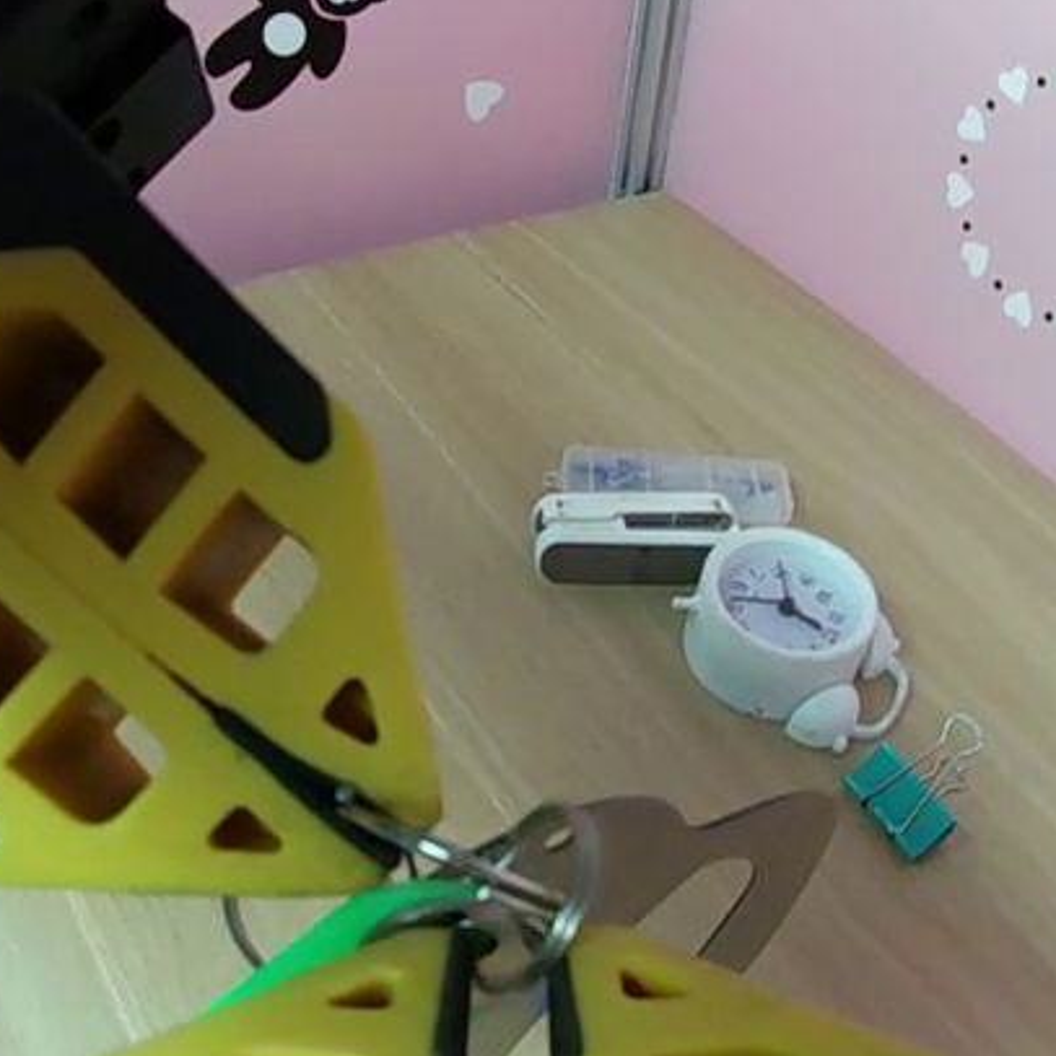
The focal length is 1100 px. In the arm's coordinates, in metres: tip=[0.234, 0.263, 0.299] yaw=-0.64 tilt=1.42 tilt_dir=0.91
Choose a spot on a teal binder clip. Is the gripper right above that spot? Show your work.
Teal binder clip: pixel (901, 797)
Where the gripper would land: (523, 969)
Offset right in the image: about 0.197 m
Offset up in the image: about 0.206 m
Image right, in the arm's axes = (cos(yaw), sin(yaw)) = (cos(-0.64), sin(-0.64)) = (0.802, -0.597)
Image up, in the arm's axes = (-sin(yaw), cos(yaw)) = (0.597, 0.802)
Move = offset right * image right + offset up * image up = 0.197 * (0.802, -0.597) + 0.206 * (0.597, 0.802) = (0.281, 0.048) m
Goal = tip + move = (0.234, 0.263) + (0.281, 0.048) = (0.515, 0.311) m
Distance to move = sqrt(0.281^2 + 0.048^2) = 0.285 m
Lined up (within 0.02 m)? 0.285 >= 0.02, so no
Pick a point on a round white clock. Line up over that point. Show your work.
Round white clock: pixel (769, 618)
Where the gripper would land: (523, 969)
Offset right in the image: about 0.148 m
Offset up in the image: about 0.298 m
Image right, in the arm's axes = (cos(yaw), sin(yaw)) = (cos(-0.64), sin(-0.64)) = (0.802, -0.597)
Image up, in the arm's axes = (-sin(yaw), cos(yaw)) = (0.597, 0.802)
Move = offset right * image right + offset up * image up = 0.148 * (0.802, -0.597) + 0.298 * (0.597, 0.802) = (0.297, 0.151) m
Goal = tip + move = (0.234, 0.263) + (0.297, 0.151) = (0.531, 0.414) m
Distance to move = sqrt(0.297^2 + 0.151^2) = 0.333 m
Lined up already (within 0.02 m)? 0.333 >= 0.02, so no
